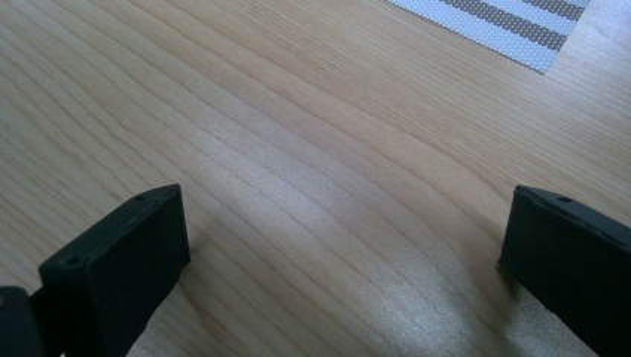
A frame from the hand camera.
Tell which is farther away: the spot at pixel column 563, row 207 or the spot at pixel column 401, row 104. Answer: spot at pixel column 401, row 104
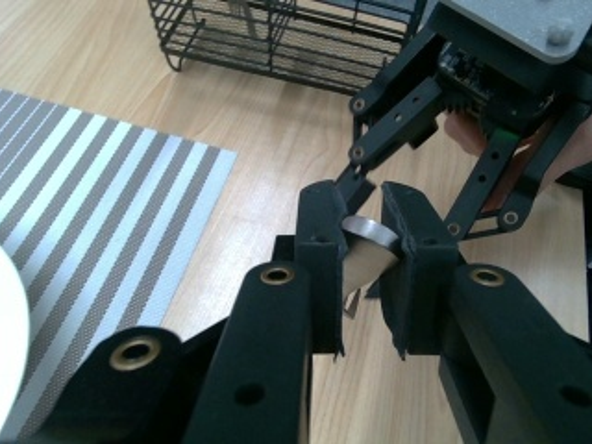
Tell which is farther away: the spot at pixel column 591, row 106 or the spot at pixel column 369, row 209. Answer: spot at pixel column 369, row 209
